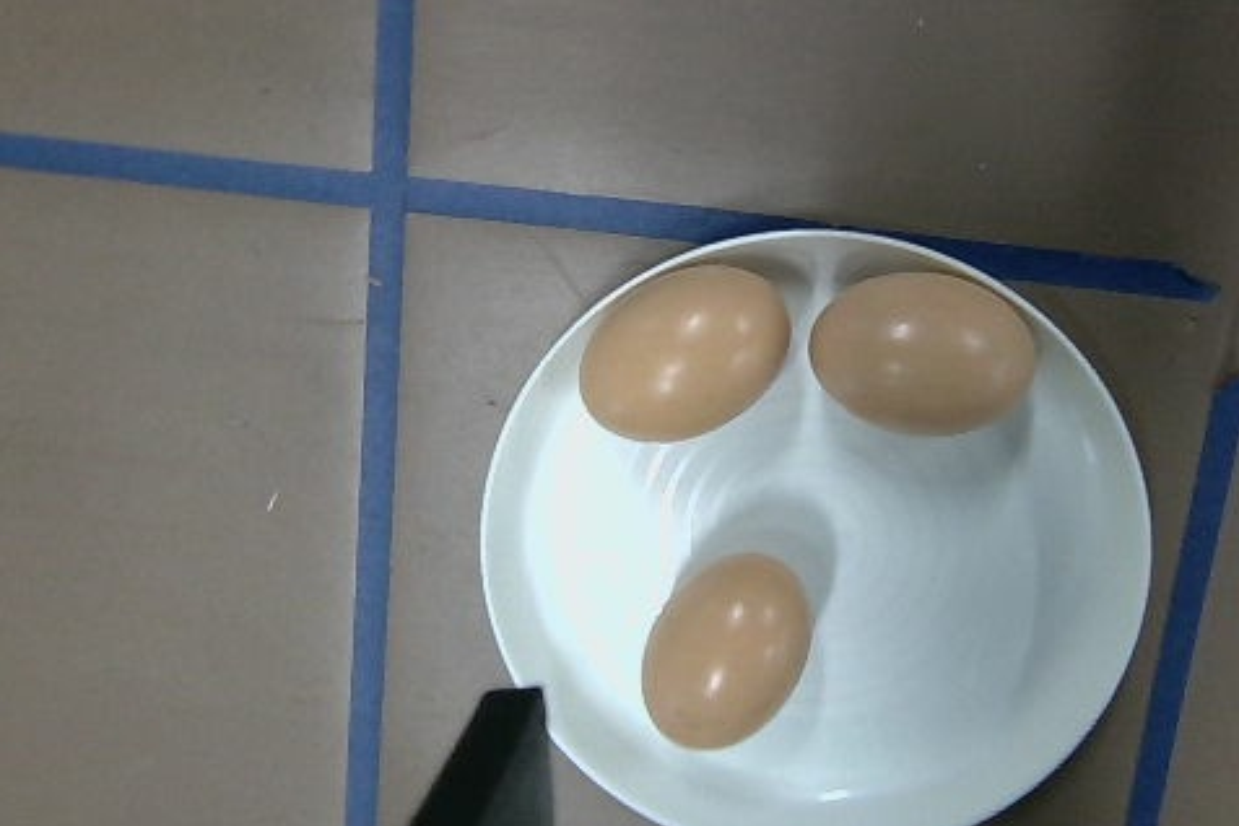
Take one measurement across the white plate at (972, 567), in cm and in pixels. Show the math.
Physical span ≈ 18.7 cm
Edge pixels: (481, 546), (1149, 546)
Span in the image = 1149 - 481 = 668 px
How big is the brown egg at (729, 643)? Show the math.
Physical span ≈ 5.4 cm
Edge pixels: (680, 743), (772, 560)
Span in the image = sqrt((772 - 680)^2 + (743 - 560)^2) = 205 px
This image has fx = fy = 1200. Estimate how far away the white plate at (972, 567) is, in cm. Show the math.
Distance from the camera = focal length * physical span / span in the image = 1200 * 18.7 / 668 = 33.6 cm
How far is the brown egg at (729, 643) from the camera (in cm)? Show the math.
Distance from the camera = focal length * physical span / span in the image = 1200 * 5.4 / 205 = 31.6 cm
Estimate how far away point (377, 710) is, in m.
0.371
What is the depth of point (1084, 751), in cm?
36.2
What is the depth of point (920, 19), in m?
0.322
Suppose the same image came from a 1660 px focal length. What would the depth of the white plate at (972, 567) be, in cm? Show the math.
Distance from the camera = focal length * physical span / span in the image = 1660 * 18.7 / 668 = 46.5 cm
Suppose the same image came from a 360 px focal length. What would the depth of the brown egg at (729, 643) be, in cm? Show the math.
Distance from the camera = focal length * physical span / span in the image = 360 * 5.4 / 205 = 9.5 cm
